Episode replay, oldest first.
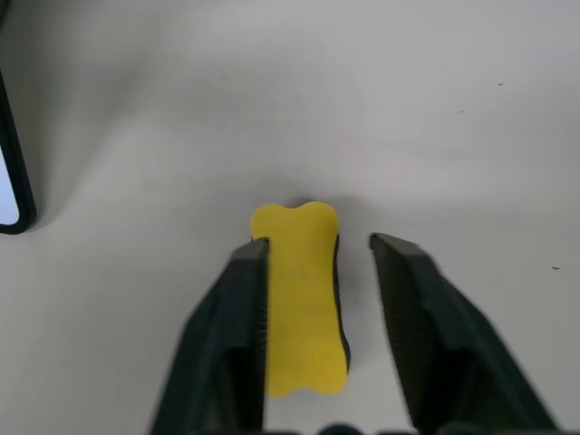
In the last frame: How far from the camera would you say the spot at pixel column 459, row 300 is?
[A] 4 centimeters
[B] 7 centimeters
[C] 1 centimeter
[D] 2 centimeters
[B] 7 centimeters
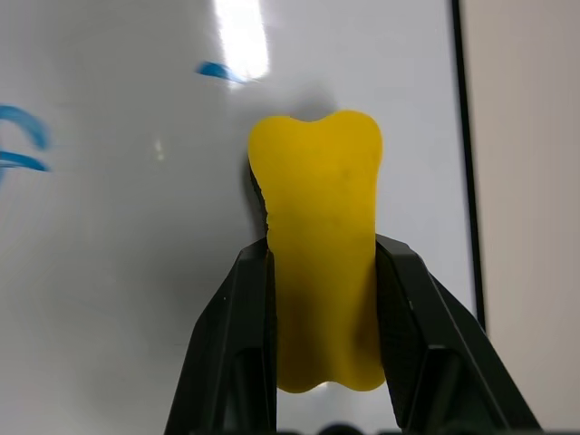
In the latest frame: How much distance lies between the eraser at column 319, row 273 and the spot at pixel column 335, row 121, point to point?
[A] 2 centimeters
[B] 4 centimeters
[B] 4 centimeters
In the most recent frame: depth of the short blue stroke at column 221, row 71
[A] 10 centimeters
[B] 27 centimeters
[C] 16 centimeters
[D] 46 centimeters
[A] 10 centimeters
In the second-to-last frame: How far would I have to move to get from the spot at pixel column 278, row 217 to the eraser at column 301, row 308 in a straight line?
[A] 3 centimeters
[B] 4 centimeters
[A] 3 centimeters
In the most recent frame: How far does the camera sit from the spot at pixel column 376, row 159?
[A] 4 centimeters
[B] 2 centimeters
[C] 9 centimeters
[C] 9 centimeters
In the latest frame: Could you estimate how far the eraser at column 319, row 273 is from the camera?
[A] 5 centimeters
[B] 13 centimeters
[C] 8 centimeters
[C] 8 centimeters
